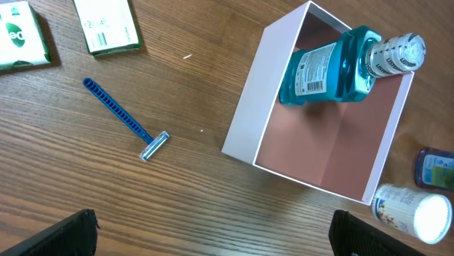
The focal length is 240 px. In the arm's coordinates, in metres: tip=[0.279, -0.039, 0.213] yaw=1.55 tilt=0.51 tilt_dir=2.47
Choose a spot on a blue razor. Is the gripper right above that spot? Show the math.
Blue razor: pixel (155, 143)
Going straight down, the gripper lands at: (156, 151)
Error right in the image ≈ -0.002 m
Error up in the image ≈ 0.012 m
Image right, in the arm's axes = (cos(yaw), sin(yaw)) = (cos(1.55), sin(1.55)) = (0.021, 1.000)
Image up, in the arm's axes = (-sin(yaw), cos(yaw)) = (-1.000, 0.021)
Move = error right × image right + error up × image up = -0.002 × (0.021, 1.000) + 0.012 × (-1.000, 0.021) = (-0.012, -0.002) m
New position = tip + move = (0.279, -0.039) + (-0.012, -0.002) = (0.267, -0.041) m
Length of the move = √((-0.012)² + (-0.002)²) = 0.012 m
Lined up (within 0.02 m)? 0.012 < 0.02, so yes
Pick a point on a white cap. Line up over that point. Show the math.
White cap: pixel (396, 55)
Going straight down, the gripper lands at: (156, 151)
Error right in the image ≈ 0.184 m
Error up in the image ≈ 0.098 m
Image right, in the arm's axes = (cos(yaw), sin(yaw)) = (cos(1.55), sin(1.55)) = (0.021, 1.000)
Image up, in the arm's axes = (-sin(yaw), cos(yaw)) = (-1.000, 0.021)
Move = error right × image right + error up × image up = 0.184 × (0.021, 1.000) + 0.098 × (-1.000, 0.021) = (-0.094, 0.186) m
New position = tip + move = (0.279, -0.039) + (-0.094, 0.186) = (0.185, 0.147) m
Length of the move = √((-0.094)² + 0.186²) = 0.208 m
Lined up to begin with (within 0.02 m)? 0.208 ≥ 0.02, so no
